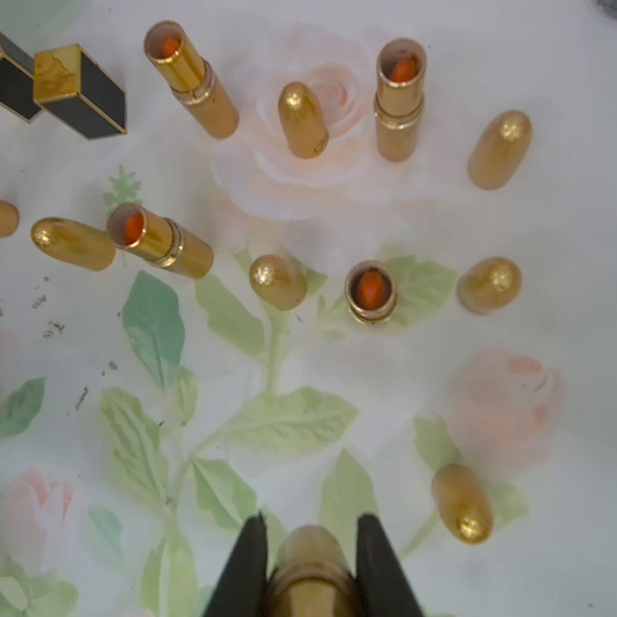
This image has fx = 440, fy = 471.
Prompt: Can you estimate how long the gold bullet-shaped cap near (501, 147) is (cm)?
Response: approx. 3.6 cm

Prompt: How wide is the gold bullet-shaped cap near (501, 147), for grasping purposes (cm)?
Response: approx. 1.8 cm

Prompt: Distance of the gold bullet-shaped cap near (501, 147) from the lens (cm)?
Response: approx. 16.5 cm

